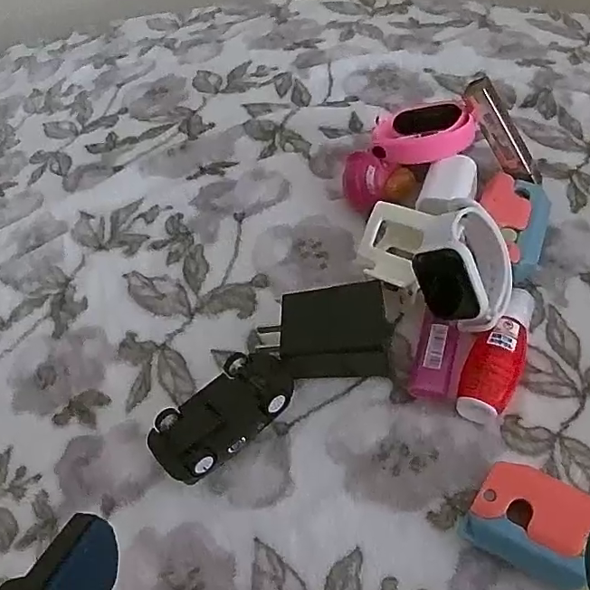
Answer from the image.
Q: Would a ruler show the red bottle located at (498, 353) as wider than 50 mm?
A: No
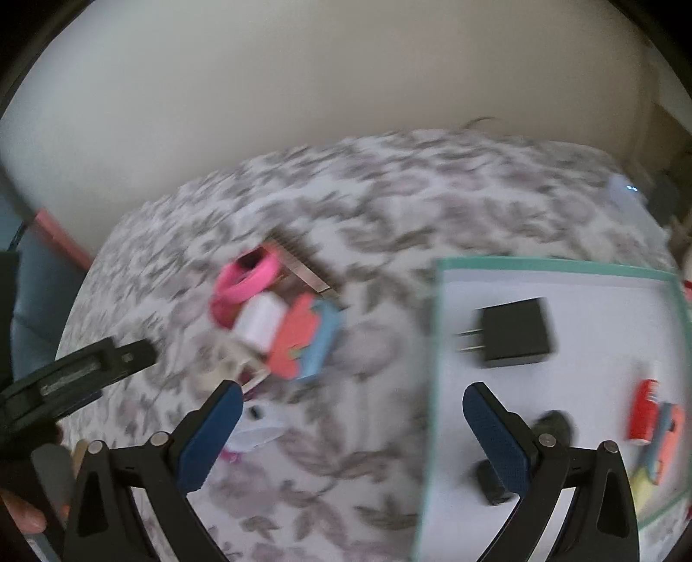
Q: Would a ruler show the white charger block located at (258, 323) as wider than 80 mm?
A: No
